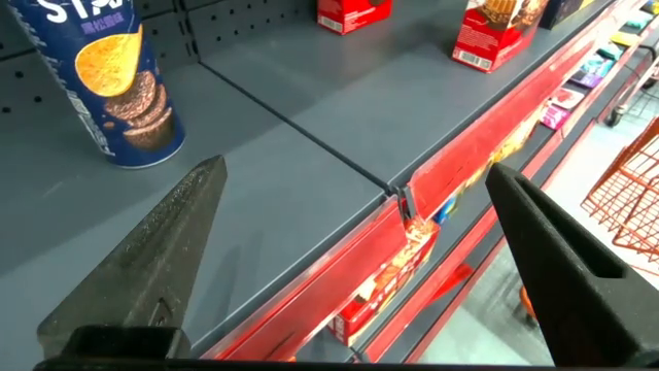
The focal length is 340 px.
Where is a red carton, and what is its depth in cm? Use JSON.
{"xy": [335, 20], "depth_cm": 44.3}
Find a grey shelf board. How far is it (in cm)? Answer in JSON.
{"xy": [299, 199], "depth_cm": 25.6}
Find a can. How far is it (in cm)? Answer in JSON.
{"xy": [85, 32], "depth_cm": 20.3}
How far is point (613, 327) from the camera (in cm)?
7.0
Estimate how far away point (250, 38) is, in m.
0.432
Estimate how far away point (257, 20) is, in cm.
43.5
